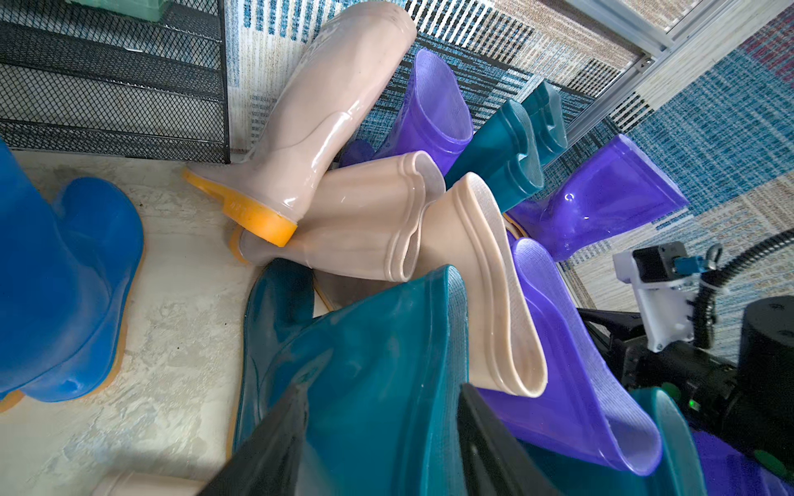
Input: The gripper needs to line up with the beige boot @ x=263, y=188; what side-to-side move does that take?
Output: left by 123 mm
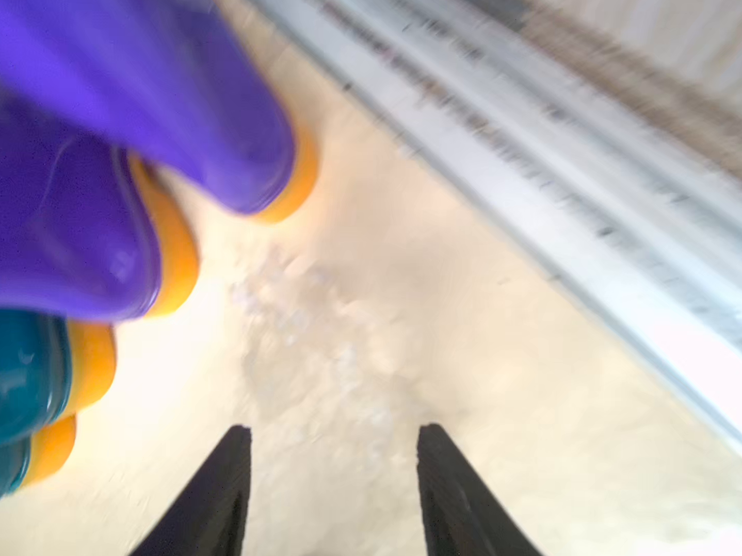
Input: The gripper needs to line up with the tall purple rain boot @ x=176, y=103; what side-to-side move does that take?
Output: left by 54 mm
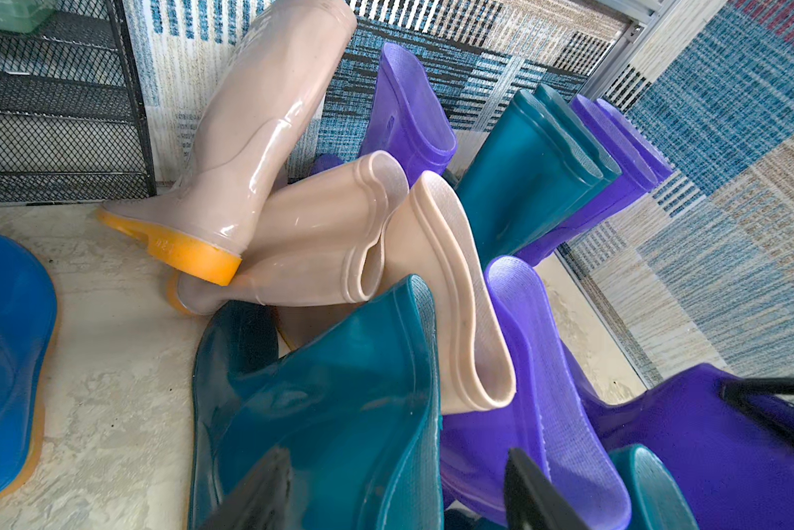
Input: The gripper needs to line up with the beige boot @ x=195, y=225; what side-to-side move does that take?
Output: left by 175 mm
